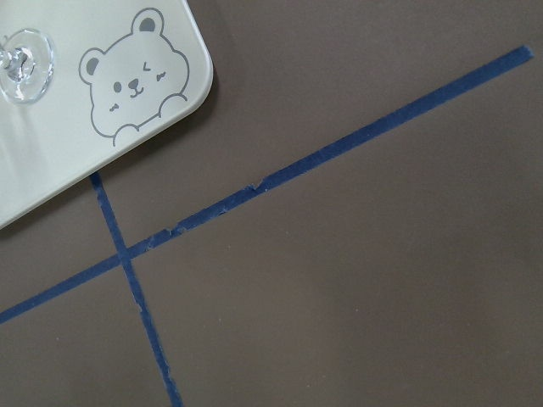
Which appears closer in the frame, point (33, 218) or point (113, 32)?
point (113, 32)

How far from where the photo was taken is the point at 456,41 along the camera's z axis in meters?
0.248

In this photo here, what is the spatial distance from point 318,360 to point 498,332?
116 mm

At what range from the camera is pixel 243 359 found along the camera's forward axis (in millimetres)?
294

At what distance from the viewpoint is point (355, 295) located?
0.877ft

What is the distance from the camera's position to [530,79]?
23.5 cm

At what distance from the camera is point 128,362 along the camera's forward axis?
0.328m

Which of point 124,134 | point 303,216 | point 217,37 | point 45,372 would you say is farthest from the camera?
point 45,372

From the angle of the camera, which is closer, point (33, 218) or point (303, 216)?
point (303, 216)

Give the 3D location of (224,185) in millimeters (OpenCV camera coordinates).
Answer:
(-37, -13, 301)

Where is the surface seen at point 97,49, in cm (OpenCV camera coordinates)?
(-15.3, -13.3, 34.1)

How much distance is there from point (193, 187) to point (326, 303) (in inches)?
5.26

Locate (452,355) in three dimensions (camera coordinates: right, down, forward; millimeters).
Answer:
(114, 97, 247)

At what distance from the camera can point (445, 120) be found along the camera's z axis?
25.0 centimetres

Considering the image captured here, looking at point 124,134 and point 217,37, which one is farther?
point 124,134

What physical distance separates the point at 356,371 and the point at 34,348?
0.970ft

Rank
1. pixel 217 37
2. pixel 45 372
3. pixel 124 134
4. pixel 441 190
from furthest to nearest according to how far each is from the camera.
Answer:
pixel 45 372 > pixel 124 134 > pixel 217 37 > pixel 441 190

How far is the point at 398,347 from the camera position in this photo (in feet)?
0.847

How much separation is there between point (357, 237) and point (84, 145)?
0.808 ft

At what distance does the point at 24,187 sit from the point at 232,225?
0.705ft

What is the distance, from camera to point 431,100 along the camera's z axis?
25.3 cm

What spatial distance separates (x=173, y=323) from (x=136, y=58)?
0.220m

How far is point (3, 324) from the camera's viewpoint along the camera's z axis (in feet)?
1.237
